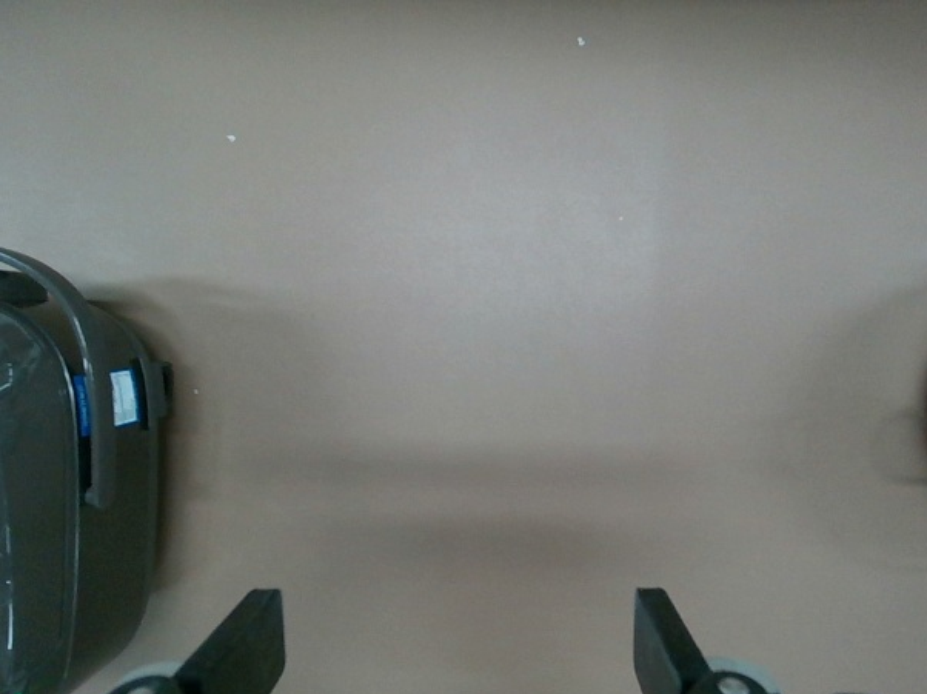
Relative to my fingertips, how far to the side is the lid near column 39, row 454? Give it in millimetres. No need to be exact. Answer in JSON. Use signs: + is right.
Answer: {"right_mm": -322}
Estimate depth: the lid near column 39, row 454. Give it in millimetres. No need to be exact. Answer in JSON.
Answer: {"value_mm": 428}
